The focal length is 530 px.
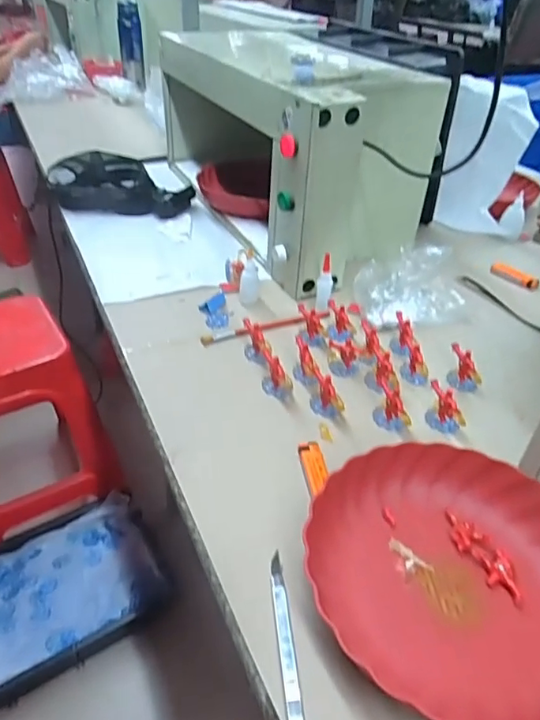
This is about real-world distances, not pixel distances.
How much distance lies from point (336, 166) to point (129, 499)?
0.906m

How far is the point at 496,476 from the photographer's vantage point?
0.502m

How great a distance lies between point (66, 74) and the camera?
1.838 metres

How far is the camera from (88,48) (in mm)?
2029

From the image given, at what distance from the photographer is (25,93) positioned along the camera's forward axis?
1.749m

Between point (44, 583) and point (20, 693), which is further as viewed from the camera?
point (44, 583)

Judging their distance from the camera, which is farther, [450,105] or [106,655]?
[106,655]

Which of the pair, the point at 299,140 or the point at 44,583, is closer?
the point at 299,140

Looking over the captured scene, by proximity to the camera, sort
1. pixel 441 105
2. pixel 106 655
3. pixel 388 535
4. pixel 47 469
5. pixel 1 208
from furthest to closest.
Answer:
pixel 1 208
pixel 47 469
pixel 106 655
pixel 441 105
pixel 388 535

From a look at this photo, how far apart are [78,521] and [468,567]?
39.89 inches

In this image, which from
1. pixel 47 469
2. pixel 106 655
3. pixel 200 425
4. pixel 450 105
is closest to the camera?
pixel 200 425

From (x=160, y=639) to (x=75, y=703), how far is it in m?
0.187

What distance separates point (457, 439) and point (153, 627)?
81.9cm

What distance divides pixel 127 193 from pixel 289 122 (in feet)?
1.579

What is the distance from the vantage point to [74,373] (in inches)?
45.41

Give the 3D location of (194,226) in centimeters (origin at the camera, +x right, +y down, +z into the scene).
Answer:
(-14.6, -25.9, 101.9)

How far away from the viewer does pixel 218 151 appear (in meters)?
1.229

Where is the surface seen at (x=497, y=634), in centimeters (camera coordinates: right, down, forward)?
(18.3, 22.0, 42.2)

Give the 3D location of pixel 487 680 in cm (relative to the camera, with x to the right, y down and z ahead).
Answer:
(16.5, 24.3, 39.9)

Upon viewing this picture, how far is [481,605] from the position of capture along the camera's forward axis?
438mm

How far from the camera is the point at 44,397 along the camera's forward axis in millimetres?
1147

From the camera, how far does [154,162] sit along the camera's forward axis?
1.307m

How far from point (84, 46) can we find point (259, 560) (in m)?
2.203
